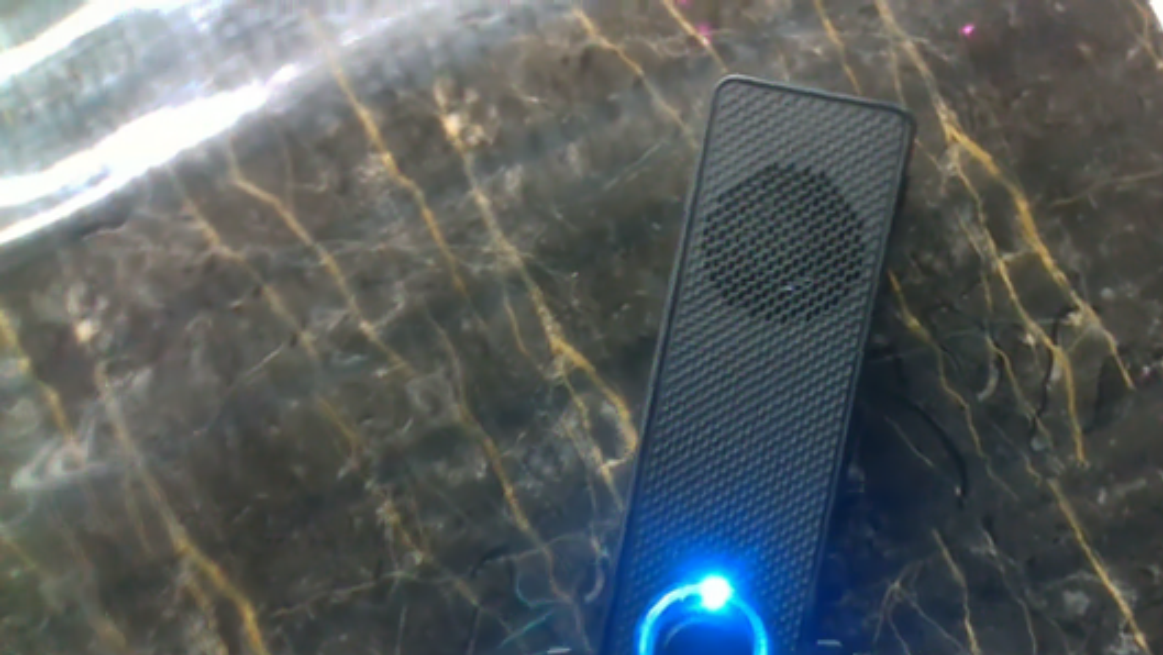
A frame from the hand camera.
If you measured the speaker with a tape, what would you get along its longest side? Give it in millimeters. Answer: 152 mm.
What gripper opening do I need for the speaker? Give it in millimeters. Answer: 55 mm.
what is distance of the speaker to the camera
Give it in millimeters. Answer: 270 mm.
